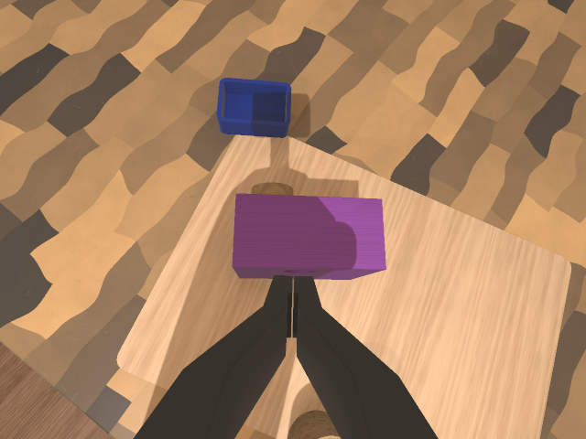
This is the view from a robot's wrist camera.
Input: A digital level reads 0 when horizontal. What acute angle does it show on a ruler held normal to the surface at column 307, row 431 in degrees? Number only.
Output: 1
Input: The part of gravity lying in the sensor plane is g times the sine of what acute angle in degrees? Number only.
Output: 15
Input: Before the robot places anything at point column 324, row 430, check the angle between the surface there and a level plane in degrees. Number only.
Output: 90
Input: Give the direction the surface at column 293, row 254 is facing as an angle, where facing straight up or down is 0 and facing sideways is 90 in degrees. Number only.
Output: 0
